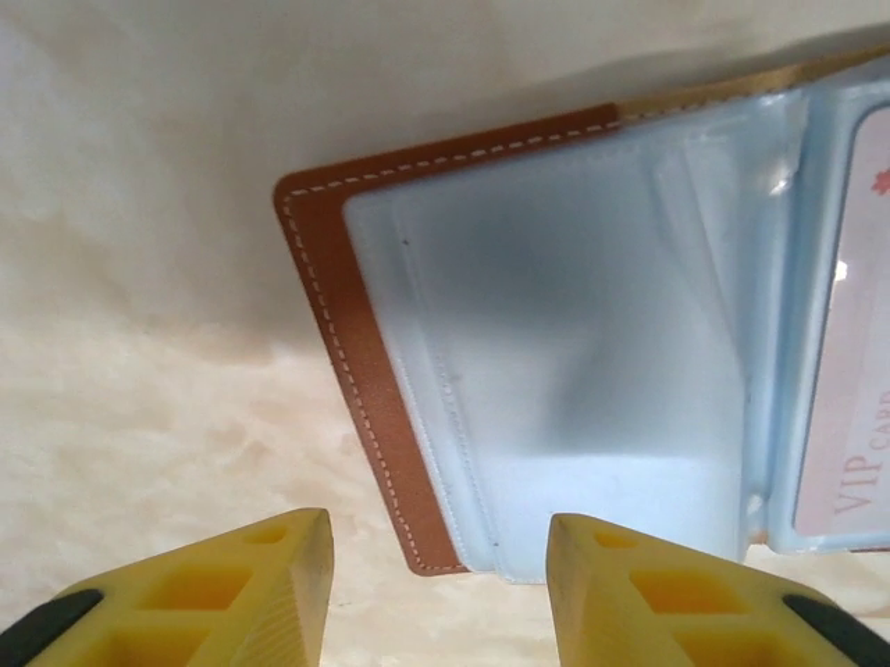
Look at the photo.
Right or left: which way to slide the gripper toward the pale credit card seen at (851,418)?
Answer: Right
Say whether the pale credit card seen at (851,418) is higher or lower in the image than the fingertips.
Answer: Higher
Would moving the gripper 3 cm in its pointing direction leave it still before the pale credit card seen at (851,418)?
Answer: No
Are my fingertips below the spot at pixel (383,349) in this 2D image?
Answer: Yes
